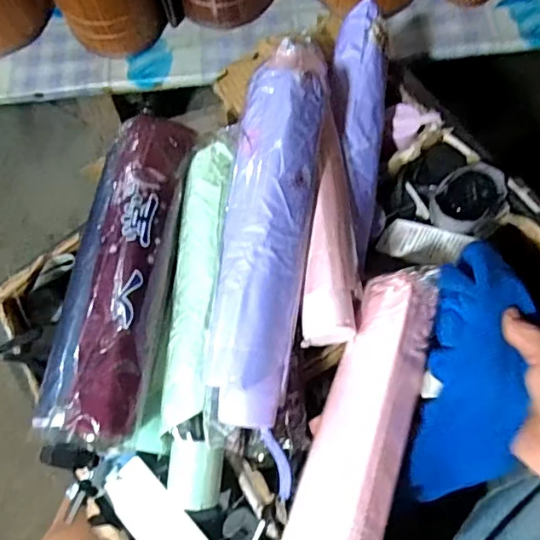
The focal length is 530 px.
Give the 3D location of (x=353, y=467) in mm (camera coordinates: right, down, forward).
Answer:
(56, 132, 358)

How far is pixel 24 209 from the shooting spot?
1.14m

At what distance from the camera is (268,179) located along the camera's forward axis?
1.272ft

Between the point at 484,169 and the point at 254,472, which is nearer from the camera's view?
the point at 254,472

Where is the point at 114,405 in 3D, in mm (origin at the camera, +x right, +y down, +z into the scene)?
(-107, 93, 366)

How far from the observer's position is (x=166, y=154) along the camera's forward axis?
421 mm

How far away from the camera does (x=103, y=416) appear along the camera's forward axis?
14.42 inches

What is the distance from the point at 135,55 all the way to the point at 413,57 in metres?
0.36

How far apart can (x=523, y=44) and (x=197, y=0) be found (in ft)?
1.38

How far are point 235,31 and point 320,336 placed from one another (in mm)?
489

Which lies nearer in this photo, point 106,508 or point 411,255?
point 106,508

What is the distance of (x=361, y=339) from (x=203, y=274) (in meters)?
0.13

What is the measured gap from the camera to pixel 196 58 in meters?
0.70

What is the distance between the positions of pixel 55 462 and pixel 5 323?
14.8 centimetres

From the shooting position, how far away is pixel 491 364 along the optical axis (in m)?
0.36

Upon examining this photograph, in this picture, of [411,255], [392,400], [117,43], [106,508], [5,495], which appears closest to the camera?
[392,400]

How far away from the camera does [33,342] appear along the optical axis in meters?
0.48

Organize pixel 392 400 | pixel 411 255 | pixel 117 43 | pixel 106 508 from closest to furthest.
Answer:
pixel 392 400
pixel 106 508
pixel 411 255
pixel 117 43

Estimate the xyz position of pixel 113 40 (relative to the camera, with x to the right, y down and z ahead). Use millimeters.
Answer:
(-196, -288, 670)

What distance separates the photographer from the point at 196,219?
41.2 cm

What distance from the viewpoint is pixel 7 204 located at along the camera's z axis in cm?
114.3

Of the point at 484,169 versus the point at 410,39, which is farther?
the point at 410,39

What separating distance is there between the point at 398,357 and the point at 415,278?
61 mm
